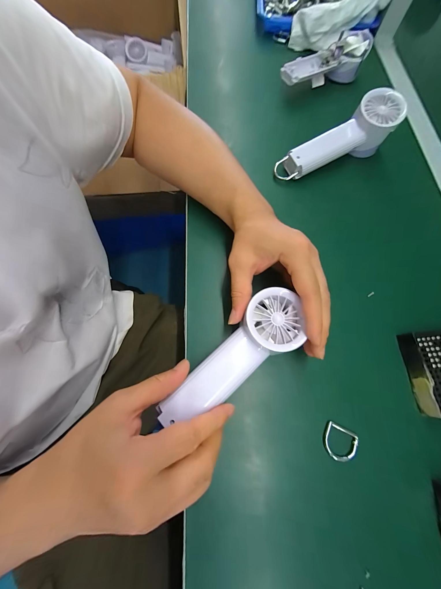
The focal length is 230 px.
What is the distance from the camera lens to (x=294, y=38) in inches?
17.77

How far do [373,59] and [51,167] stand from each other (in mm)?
618

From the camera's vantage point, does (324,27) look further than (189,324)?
Yes

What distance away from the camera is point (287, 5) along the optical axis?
476 millimetres

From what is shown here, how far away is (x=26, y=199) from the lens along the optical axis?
0.21 metres

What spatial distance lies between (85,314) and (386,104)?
1.730 ft

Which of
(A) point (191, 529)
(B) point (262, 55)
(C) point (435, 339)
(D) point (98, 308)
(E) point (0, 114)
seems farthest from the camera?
(B) point (262, 55)

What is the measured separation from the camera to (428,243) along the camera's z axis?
0.39 meters

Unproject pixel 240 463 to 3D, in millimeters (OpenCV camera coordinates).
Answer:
(20, 170, 228)

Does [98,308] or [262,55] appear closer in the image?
[98,308]

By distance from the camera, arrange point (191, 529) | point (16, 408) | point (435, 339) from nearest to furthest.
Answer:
point (191, 529)
point (16, 408)
point (435, 339)

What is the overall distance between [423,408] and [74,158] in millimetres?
462

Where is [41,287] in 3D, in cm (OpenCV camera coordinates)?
(-18.7, -0.7, 23.6)

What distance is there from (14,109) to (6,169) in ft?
0.15

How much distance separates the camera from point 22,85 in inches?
6.82

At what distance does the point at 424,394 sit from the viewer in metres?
0.24

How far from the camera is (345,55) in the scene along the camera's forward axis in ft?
1.33

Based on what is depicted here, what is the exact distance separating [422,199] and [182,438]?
0.50 meters

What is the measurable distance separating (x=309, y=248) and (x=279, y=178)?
0.18 metres

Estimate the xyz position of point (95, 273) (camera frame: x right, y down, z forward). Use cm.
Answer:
(-19.2, -3.2, 34.7)

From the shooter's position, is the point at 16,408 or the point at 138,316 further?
the point at 138,316

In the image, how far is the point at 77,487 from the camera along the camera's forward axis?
0.483 feet

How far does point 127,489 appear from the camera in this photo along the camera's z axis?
139 millimetres
